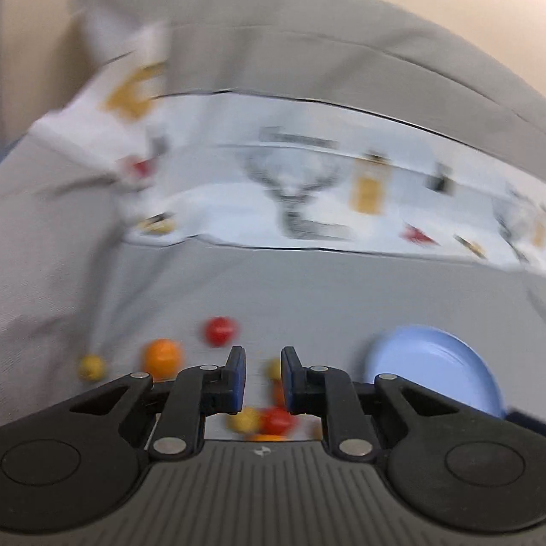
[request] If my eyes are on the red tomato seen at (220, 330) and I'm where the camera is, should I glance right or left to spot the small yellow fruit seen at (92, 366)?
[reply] left
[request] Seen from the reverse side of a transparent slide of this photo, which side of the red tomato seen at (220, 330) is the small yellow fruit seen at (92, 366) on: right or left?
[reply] right
